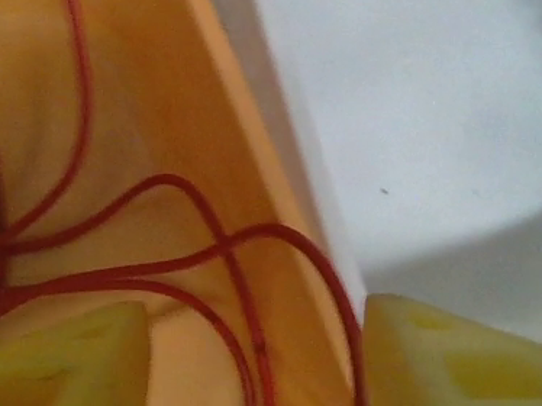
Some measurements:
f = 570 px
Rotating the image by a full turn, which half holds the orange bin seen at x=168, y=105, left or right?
left
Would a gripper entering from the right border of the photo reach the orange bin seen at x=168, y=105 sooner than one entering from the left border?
no
